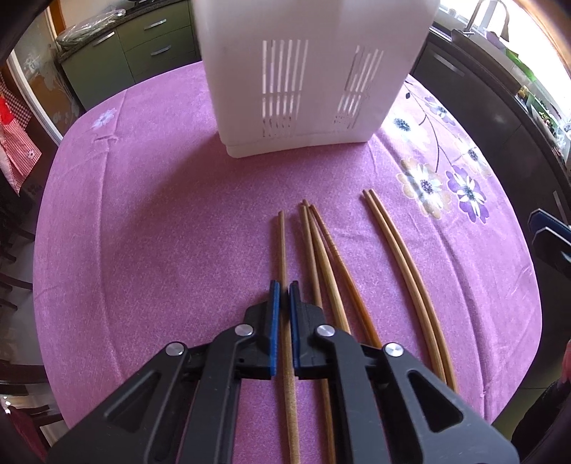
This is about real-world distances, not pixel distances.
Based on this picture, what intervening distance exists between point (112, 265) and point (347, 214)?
0.18 m

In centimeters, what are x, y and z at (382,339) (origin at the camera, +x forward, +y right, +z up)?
(12.1, 6.5, -6.9)

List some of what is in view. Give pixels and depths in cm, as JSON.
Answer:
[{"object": "single brown chopstick", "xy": [281, 246], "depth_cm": 13.9}, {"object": "white slotted utensil holder", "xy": [314, 89], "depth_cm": 11.4}]

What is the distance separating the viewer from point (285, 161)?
0.17 metres

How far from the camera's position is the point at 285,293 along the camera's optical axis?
12.8 centimetres

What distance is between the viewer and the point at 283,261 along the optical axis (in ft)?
0.45

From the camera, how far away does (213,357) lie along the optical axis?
63 millimetres

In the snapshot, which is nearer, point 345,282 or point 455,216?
point 345,282

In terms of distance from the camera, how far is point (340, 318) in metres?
0.12

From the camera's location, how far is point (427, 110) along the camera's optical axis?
0.22 meters

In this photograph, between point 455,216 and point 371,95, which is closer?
point 371,95

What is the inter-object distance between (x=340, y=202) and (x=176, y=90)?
237 mm

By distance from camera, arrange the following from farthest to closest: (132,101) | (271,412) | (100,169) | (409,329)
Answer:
(132,101) → (100,169) → (409,329) → (271,412)

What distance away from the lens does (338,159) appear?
0.17 meters

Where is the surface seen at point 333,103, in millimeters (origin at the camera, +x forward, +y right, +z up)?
(128, 35, 89)

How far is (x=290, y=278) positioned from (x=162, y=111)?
0.22 metres

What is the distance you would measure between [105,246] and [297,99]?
17.7 centimetres

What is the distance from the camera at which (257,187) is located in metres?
0.16
